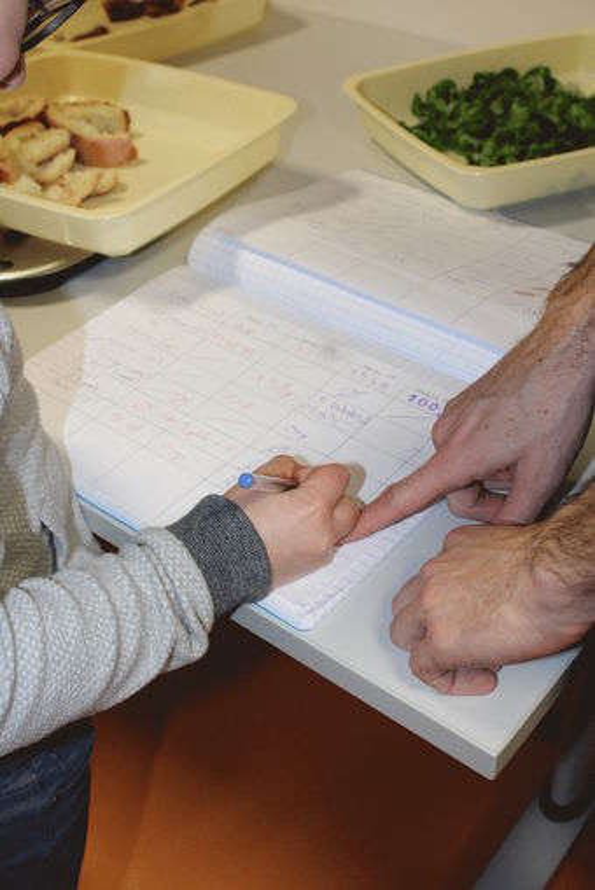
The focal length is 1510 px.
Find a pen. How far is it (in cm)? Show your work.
Pixel: (265, 483)
Edge pixels: (238, 479), (296, 485)
Span in pixels = √((296 − 238)² + (485 − 479)²) = 58 px
Physical span ≈ 3.6 cm
Depth = focal length × physical span / span in pixels = 1510 × 3.6 / 58 = 93.7 cm
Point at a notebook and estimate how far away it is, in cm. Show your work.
Pixel: (294, 355)
Edge pixels: (74, 460), (573, 240)
Span in pixels = √((573 − 74)² + (460 − 240)²) = 545 px
Physical span ≈ 39.3 cm
Depth = focal length × physical span / span in pixels = 1510 × 39.3 / 545 = 108.9 cm
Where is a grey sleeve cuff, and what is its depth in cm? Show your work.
Pixel: (226, 551)
Edge pixels: (200, 502), (251, 602)
Span in pixels = √((251 − 200)² + (602 − 502)²) = 112 px
Physical span ≈ 6.9 cm
Depth = focal length × physical span / span in pixels = 1510 × 6.9 / 112 = 93.0 cm
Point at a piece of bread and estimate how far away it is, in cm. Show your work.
Pixel: (95, 130)
Edge pixels: (51, 102), (135, 156)
Span in pixels = √((135 − 51)² + (156 − 102)²) = 100 px
Physical span ≈ 8.5 cm
Depth = focal length × physical span / span in pixels = 1510 × 8.5 / 100 = 128.3 cm
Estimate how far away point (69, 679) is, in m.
0.880
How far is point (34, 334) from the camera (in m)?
1.114
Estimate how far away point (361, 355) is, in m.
1.085
